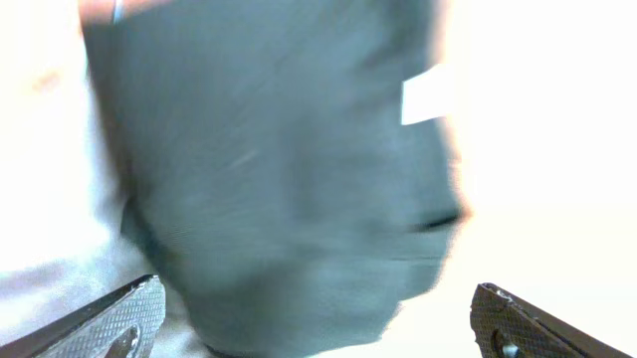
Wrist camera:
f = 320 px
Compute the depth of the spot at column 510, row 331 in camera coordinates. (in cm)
7.7 cm
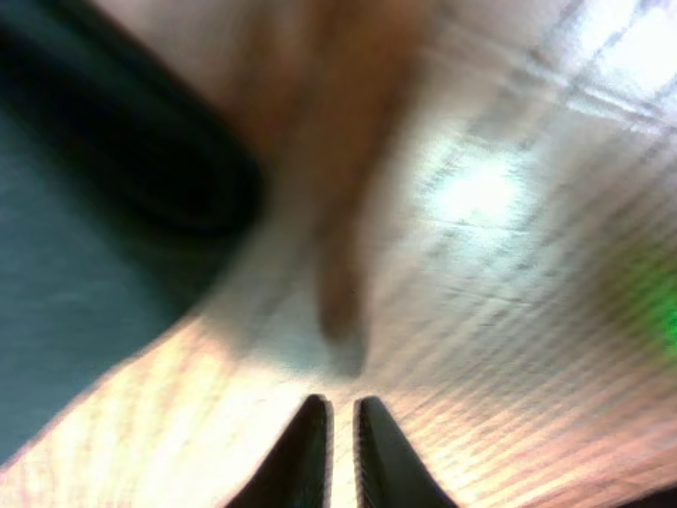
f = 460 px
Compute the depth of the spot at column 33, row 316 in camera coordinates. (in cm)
9.1 cm
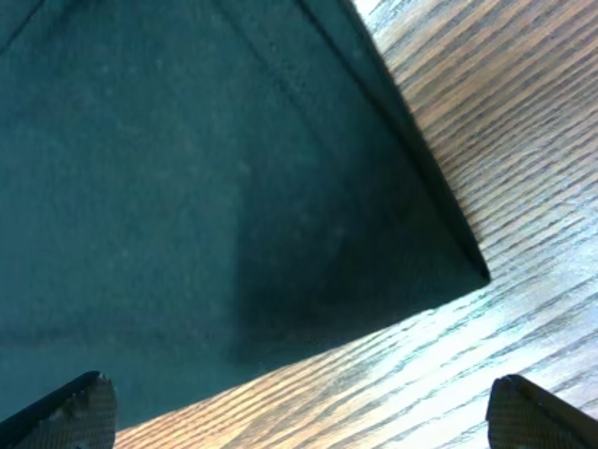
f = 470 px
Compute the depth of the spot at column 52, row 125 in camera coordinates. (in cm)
15.3 cm
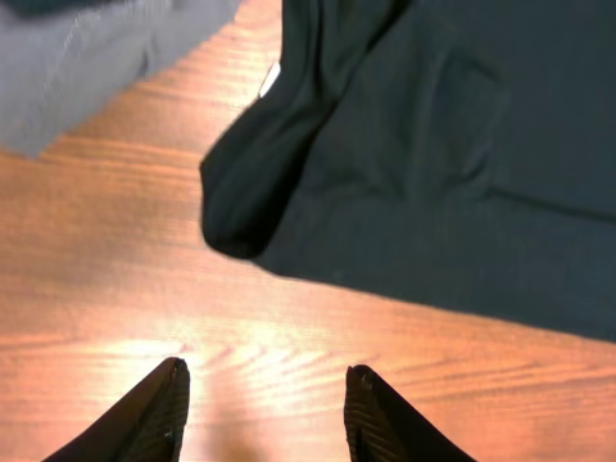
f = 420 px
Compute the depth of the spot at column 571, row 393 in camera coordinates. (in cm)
47.6 cm
